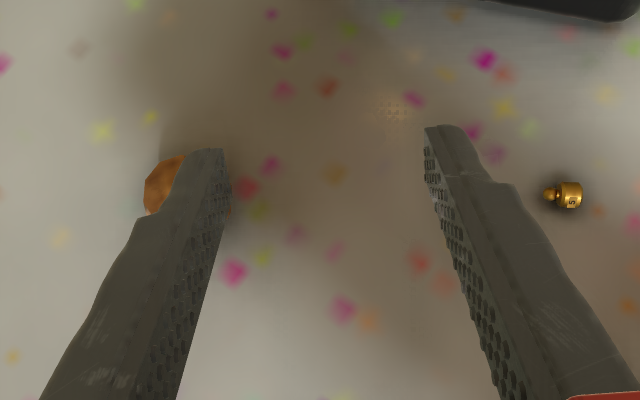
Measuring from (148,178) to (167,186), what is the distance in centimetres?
1.2

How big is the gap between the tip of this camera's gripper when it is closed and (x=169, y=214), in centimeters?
5.3

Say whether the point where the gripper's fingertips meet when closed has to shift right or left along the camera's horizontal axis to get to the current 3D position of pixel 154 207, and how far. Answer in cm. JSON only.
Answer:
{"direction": "left", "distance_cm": 5.8}

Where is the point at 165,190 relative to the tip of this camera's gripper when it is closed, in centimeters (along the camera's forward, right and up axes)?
(2.6, -5.4, -0.8)

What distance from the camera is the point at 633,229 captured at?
212mm

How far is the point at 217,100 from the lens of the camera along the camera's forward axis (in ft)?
0.79

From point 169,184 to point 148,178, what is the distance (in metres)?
0.01

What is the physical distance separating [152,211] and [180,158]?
0.068ft

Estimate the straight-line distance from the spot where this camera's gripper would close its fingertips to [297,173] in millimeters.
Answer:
61

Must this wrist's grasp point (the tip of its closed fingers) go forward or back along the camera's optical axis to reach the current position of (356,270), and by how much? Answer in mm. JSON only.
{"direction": "forward", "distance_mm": 47}

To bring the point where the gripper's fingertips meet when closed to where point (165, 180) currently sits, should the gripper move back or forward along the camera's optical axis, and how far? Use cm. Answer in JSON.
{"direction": "forward", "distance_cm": 2.7}

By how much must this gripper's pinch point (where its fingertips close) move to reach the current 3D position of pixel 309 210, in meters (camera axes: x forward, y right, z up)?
(0.056, -0.006, -0.015)

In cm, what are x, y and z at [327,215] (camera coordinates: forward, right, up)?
(22.2, 0.3, -0.6)

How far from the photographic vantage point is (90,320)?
101mm

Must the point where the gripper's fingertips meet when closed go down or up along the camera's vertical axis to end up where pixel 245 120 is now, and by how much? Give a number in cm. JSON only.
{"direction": "up", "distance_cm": 2.2}

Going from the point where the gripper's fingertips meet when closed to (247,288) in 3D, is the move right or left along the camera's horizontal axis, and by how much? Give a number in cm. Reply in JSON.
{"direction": "left", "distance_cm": 2.9}

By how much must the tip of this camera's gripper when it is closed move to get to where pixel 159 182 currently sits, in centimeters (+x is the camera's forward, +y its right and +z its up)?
(2.9, -5.6, -0.5)

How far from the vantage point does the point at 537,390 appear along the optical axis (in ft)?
0.26

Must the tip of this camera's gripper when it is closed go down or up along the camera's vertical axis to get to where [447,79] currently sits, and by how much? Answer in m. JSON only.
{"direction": "up", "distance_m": 0.038}

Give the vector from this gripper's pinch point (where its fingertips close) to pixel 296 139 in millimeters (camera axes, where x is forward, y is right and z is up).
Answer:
(64, -11, 14)
